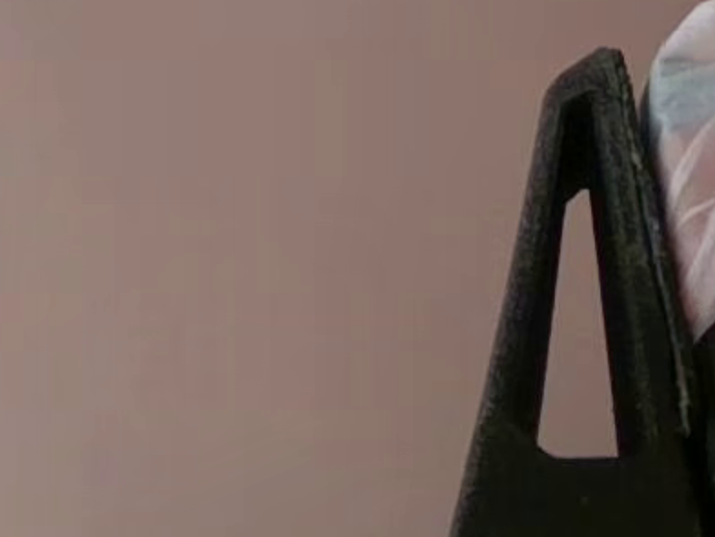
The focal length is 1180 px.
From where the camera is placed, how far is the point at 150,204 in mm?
820

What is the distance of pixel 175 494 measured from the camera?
840 mm

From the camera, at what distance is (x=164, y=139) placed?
0.821 metres

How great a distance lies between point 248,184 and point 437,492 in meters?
0.261

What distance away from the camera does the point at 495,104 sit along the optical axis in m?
0.910

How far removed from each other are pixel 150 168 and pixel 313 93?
0.127m

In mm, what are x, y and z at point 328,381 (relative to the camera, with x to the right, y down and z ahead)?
(-18, 79, 872)

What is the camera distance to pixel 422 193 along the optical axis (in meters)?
0.891

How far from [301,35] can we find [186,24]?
8.2 centimetres

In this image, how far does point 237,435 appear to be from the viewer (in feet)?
2.794

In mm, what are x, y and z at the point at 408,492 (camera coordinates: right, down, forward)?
(41, 165, 899)

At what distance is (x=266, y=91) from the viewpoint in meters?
0.842

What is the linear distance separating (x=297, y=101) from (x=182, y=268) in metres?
0.142

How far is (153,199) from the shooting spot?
2.693 feet

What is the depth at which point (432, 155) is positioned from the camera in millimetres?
892

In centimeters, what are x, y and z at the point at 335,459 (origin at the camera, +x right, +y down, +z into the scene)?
(-1.3, 13.6, 87.8)
